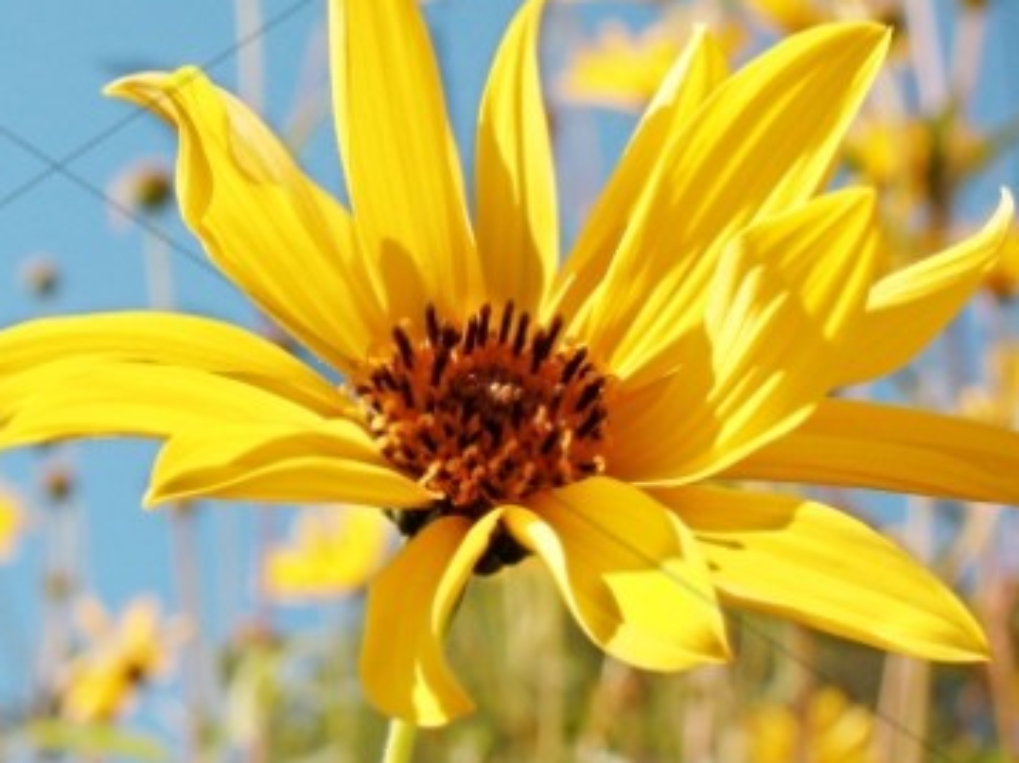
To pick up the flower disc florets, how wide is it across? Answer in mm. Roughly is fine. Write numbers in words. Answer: Sixteen millimetres.
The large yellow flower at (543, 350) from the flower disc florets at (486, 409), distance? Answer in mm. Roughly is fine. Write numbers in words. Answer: Eleven millimetres.
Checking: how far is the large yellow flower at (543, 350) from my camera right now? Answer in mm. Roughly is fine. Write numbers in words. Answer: Two hundred sixty-six millimetres.
